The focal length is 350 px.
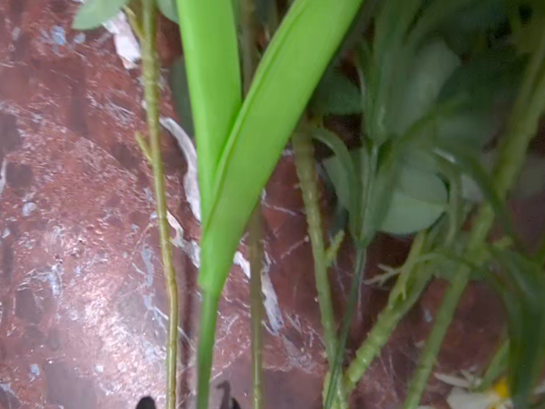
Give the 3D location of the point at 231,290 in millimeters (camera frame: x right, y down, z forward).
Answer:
(-22, 40, 171)

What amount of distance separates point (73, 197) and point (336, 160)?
13.1 centimetres

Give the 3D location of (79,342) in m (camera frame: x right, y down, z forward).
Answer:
(-0.102, 0.069, 0.164)

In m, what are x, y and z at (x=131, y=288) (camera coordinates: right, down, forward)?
(-0.073, 0.041, 0.167)

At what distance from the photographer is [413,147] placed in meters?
0.147

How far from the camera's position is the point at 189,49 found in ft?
0.296

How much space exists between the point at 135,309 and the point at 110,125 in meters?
0.090

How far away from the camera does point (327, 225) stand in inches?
6.63

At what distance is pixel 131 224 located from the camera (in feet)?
0.550

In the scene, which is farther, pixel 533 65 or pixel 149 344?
pixel 149 344

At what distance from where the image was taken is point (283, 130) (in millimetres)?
104

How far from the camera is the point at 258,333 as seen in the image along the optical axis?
0.559 ft

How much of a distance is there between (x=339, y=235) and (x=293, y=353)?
2.22 inches

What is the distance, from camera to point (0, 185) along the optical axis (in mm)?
163

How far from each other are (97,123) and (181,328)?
10.9 cm

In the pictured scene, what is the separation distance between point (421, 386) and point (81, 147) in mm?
183

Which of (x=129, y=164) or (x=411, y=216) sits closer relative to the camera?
(x=411, y=216)

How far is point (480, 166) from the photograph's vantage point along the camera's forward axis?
0.148 m

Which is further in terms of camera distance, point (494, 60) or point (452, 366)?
point (452, 366)

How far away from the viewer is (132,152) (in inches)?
6.64

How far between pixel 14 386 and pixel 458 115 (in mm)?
241
